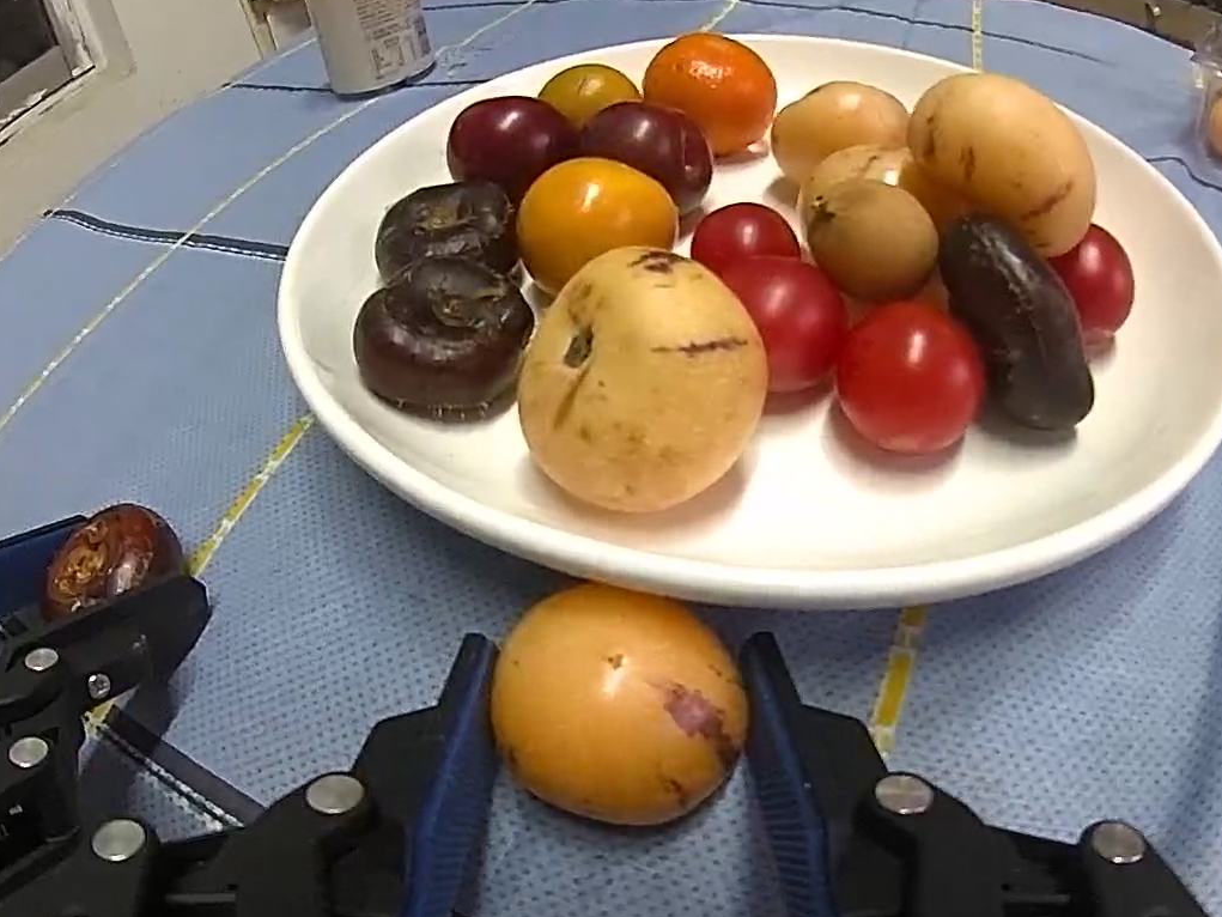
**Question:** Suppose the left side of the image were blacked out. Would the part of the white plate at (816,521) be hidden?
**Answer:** no

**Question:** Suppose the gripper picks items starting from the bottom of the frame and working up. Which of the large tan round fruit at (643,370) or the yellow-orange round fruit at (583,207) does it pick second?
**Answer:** the yellow-orange round fruit

